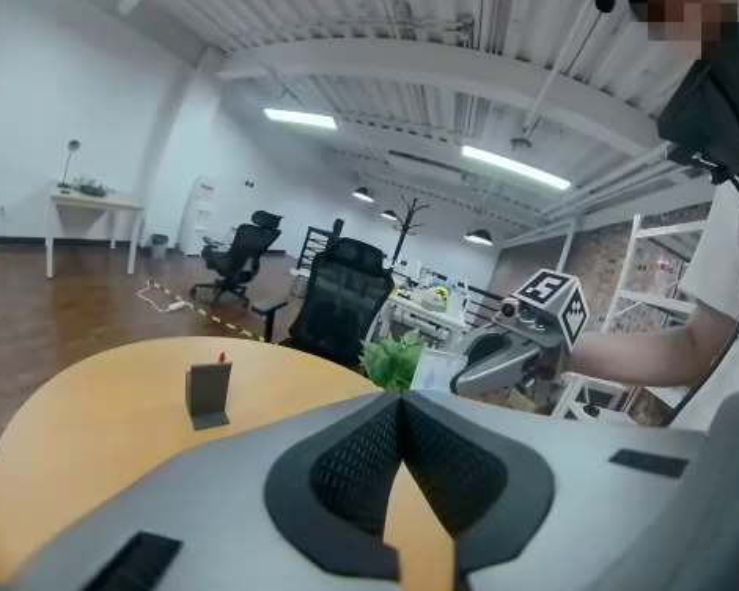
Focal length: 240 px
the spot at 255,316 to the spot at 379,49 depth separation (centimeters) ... 104
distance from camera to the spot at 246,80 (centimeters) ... 271
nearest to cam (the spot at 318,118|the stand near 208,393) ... stand near 208,393
